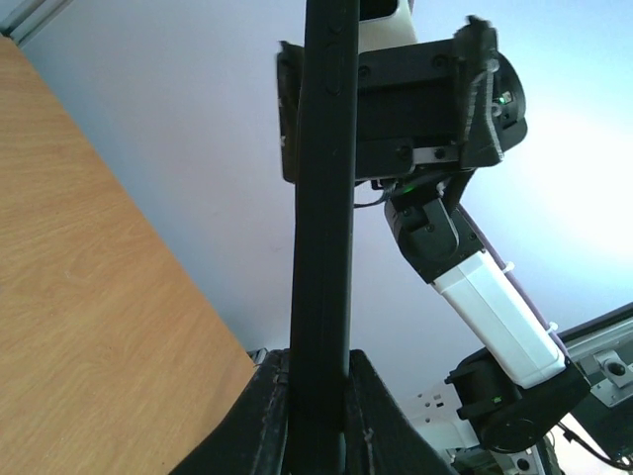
[request] What is the distance between the camera and pixel column 596, row 251 (inches)?
[reply] Roughly 27.2 inches from the viewpoint.
[request] For this image, determine the depth of pixel column 16, row 39. (in inches)
[reply] Approximately 25.4 inches.
[request] Please compute the straight-line distance between pixel column 16, row 39 and pixel column 83, row 69. (in inches)
[reply] Close to 4.5 inches.
[request] Tell me how far it is between pixel column 253, row 96 and pixel column 48, row 389. (in inches)
[reply] Looks like 19.7 inches.
[request] Check if pixel column 48, row 389 is closer to camera than pixel column 443, row 91.
[reply] no
[request] Looking at this photo, what's the depth of pixel column 253, row 96 (inches)?
[reply] That's 25.8 inches.
[request] i need the depth for pixel column 83, row 69
(in inches)
[reply] About 25.9 inches from the camera.
[request] What is the direct line distance between pixel column 217, row 317 and pixel column 443, row 91 (inches)?
[reply] About 24.5 inches apart.
